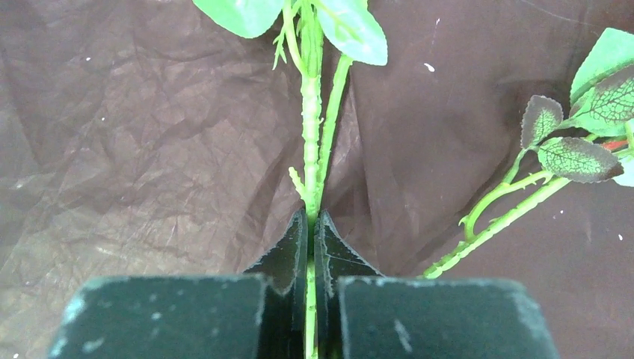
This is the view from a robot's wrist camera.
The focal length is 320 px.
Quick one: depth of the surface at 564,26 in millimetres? 148 mm
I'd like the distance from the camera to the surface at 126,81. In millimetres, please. 140 mm
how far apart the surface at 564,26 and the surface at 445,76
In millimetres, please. 59 mm
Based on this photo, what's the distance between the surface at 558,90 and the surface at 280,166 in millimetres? 137 mm
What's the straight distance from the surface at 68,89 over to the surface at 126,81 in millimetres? 25 mm
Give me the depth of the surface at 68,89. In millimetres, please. 138 mm
